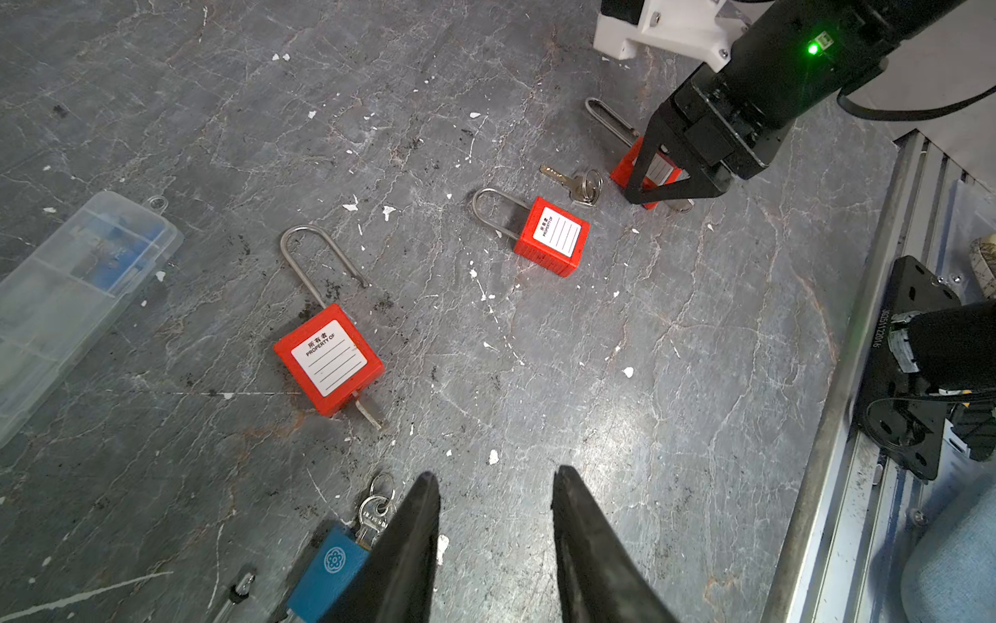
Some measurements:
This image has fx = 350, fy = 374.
Would a small rightward step of the gripper, as seen by the wrist camera, shrink its side-to-side gap to the red padlock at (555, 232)?
yes
Which way, right or left, would I slide the gripper in a photo edit to move it toward the red padlock?
right
